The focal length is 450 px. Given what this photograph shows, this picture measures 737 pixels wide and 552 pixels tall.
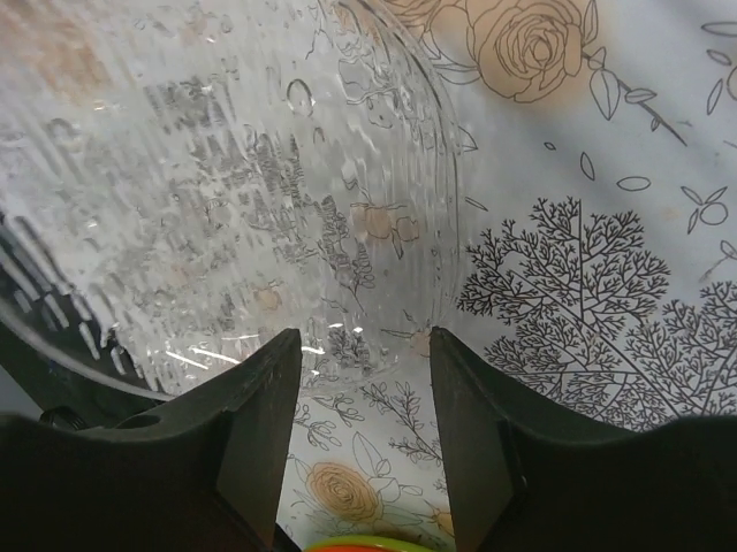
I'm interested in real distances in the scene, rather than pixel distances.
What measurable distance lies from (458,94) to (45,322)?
0.276 m

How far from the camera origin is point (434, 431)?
0.588ft

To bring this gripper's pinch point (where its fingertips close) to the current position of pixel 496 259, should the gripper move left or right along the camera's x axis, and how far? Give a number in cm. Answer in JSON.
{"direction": "right", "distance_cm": 4.1}

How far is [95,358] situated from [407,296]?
0.208 meters

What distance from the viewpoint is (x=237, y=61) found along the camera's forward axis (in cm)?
14.7

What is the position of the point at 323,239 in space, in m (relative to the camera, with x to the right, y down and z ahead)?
(-0.016, -0.015, 0.163)

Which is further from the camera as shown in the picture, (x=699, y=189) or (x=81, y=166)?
(x=81, y=166)

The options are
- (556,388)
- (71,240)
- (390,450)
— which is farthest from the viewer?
(71,240)

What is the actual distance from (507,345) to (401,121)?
8.0 centimetres

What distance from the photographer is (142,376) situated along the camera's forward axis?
9.87 inches

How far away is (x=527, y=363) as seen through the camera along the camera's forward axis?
0.150 metres

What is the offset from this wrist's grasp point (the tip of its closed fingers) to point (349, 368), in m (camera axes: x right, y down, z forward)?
(-0.006, 0.016, 0.034)

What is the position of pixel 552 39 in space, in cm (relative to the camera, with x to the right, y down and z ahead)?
(4.5, -6.0, 11.0)

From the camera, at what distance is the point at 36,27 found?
0.580 ft

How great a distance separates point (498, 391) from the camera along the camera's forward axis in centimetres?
9.1

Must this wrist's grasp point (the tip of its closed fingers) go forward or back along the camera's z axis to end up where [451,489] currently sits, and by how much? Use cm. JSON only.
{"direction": "back", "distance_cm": 3.8}

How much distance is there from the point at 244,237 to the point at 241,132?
0.131 feet

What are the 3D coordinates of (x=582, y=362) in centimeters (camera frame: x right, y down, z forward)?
(6.7, 2.6, 14.2)

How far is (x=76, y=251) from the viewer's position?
227 millimetres

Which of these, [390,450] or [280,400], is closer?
[280,400]

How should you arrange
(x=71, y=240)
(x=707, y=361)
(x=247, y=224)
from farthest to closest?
(x=71, y=240) → (x=247, y=224) → (x=707, y=361)

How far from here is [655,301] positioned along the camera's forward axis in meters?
0.126

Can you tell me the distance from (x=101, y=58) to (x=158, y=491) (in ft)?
0.580

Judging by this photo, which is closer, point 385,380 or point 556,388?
point 556,388

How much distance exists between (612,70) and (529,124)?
0.022m

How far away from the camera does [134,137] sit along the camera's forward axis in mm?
179

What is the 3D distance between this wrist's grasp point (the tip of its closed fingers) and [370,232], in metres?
0.036
